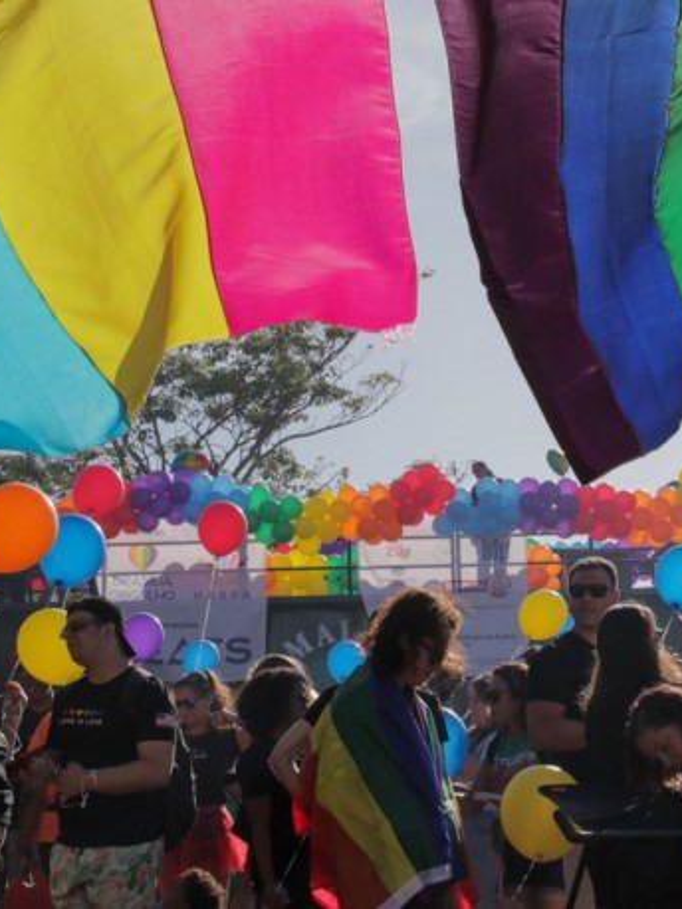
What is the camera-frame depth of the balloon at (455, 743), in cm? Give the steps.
Edges: (453, 711), (456, 777)
Physical size parallel to the image plane ≈ 29.9 cm
Apparent size = √((456 − 453)² + (777 − 711)²) = 66 px
Focal length ≈ 1610 px
Distance = focal length × physical size / apparent size = 1610 × 29.9 / 66 = 729.4 cm
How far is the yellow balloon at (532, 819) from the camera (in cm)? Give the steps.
Edges: (537, 764), (537, 863)
Physical size parallel to the image plane ≈ 34.2 cm
Apparent size = 863 − 764 = 99 px
Distance = focal length × physical size / apparent size = 1610 × 34.2 / 99 = 556.2 cm
